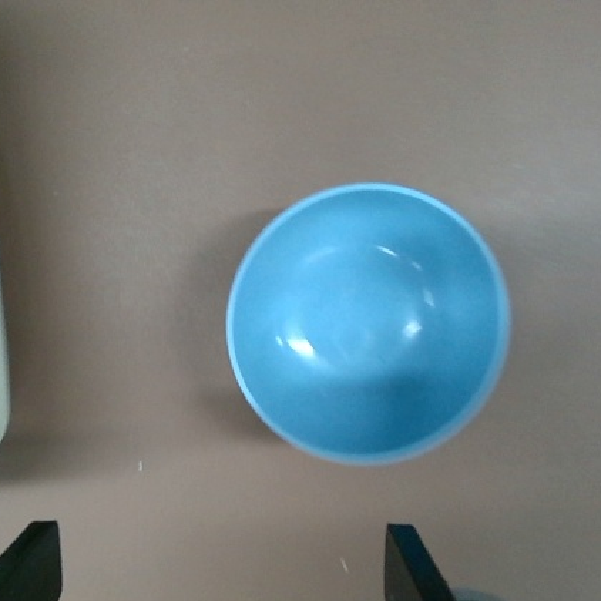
how wide is the blue bowl @ [370, 321], more than 10 cm? yep
